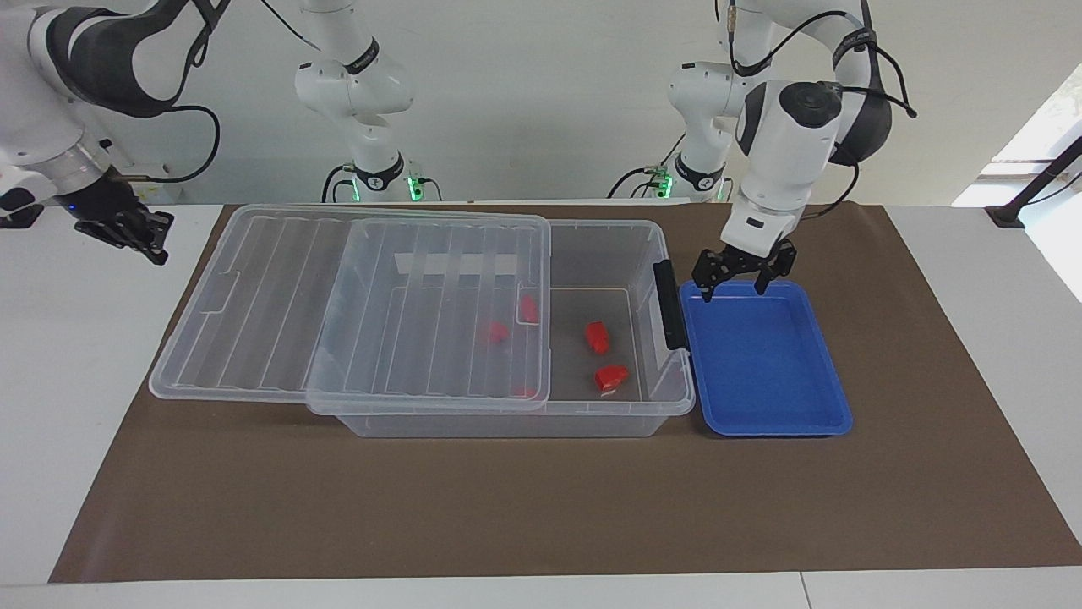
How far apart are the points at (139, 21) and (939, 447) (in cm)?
131.3
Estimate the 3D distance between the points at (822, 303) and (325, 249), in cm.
98.8
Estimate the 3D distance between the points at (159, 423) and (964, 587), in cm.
133.5
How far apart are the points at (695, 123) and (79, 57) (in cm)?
106.4
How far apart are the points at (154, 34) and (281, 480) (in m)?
0.66
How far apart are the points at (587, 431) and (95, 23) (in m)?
0.84
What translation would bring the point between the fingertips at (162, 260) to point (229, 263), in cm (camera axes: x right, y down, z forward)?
3.4, -0.4, 11.0
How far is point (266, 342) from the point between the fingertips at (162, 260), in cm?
19.3
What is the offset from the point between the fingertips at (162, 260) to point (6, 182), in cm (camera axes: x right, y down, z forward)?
-2.0, -6.8, -20.9
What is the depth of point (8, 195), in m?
0.57
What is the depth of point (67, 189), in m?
0.60
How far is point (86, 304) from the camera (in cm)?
104.8
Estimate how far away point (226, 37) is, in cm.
149.5
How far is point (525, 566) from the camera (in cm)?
78.9
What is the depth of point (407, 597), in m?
0.76
